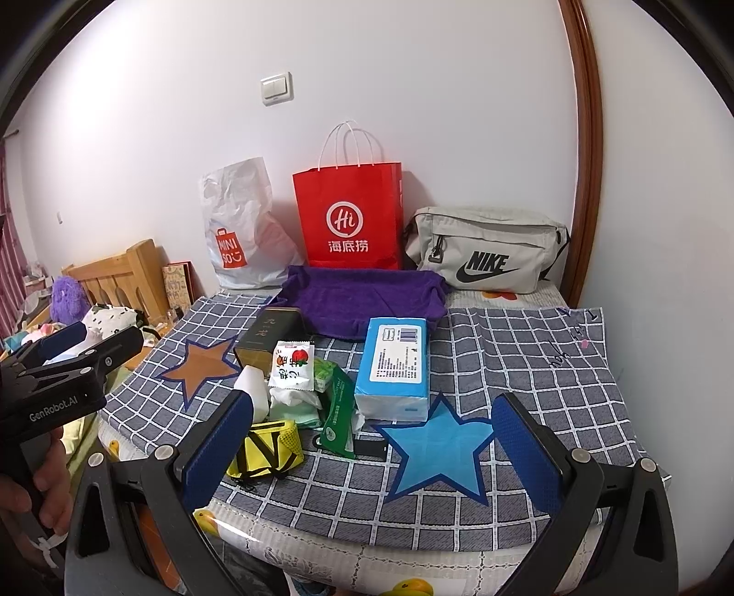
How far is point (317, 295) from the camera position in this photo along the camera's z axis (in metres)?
0.630

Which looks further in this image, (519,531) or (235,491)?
(235,491)

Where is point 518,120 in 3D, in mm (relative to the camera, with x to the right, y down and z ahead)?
(354, -468, 504)

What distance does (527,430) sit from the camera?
7.9 cm

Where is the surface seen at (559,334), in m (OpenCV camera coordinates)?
(0.360, 0.044, 0.458)

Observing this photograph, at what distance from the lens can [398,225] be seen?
2.070ft

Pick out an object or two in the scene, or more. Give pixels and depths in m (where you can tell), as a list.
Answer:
- blue star [438,452]: 0.301 m
- blue tissue pack [395,367]: 0.356 m
- green packet [340,415]: 0.334 m
- snack packet [294,367]: 0.346 m
- yellow mesh pouch [266,452]
- folded purple towel [363,296]: 0.615 m

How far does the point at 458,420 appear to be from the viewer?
33.8cm

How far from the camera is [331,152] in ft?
2.079

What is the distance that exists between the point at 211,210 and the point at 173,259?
1.783 feet

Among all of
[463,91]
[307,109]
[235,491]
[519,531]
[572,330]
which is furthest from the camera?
[307,109]

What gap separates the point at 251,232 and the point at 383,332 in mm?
387

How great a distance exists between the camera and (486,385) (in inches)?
14.46

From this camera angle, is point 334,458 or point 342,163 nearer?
point 334,458

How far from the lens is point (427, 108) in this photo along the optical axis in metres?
0.537

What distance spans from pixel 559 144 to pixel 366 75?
512 millimetres

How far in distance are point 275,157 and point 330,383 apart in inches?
24.86

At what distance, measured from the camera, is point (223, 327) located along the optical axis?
21.87 inches
